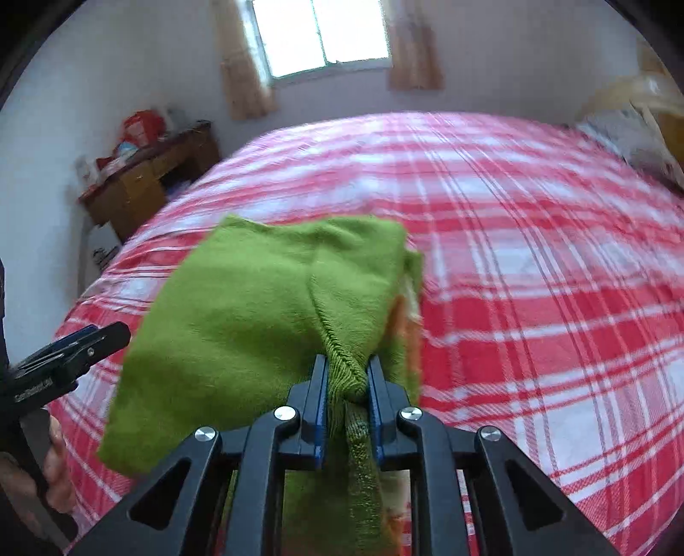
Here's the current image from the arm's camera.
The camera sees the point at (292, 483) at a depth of 92 mm.
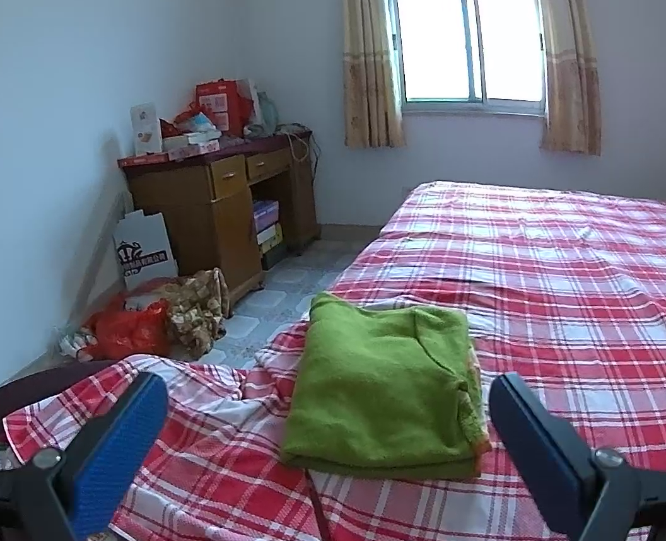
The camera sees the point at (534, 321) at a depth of 556 mm.
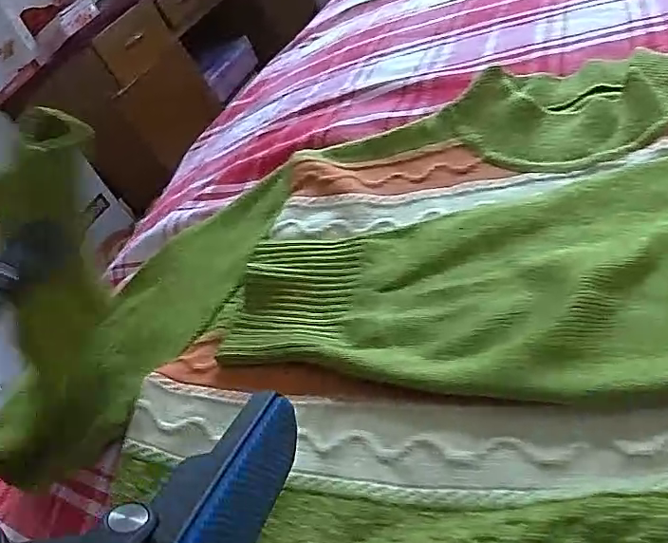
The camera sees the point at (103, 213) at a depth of 1706 mm.
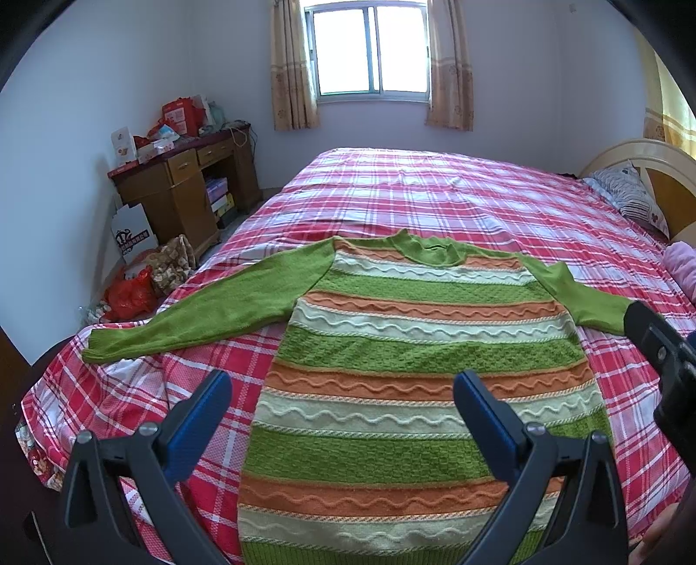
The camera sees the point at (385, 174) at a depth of 847 mm.
